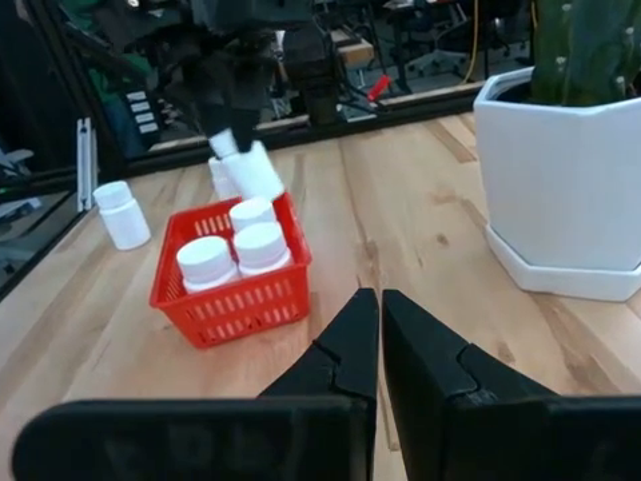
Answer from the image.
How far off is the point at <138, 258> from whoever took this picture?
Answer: Approx. 487 mm
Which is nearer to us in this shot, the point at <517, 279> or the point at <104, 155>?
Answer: The point at <517, 279>
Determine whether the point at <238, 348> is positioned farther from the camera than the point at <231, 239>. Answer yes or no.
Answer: No
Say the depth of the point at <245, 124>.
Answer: Approx. 373 mm
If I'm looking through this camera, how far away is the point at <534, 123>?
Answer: Approx. 246 mm
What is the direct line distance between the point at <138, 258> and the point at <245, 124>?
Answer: Approx. 213 mm
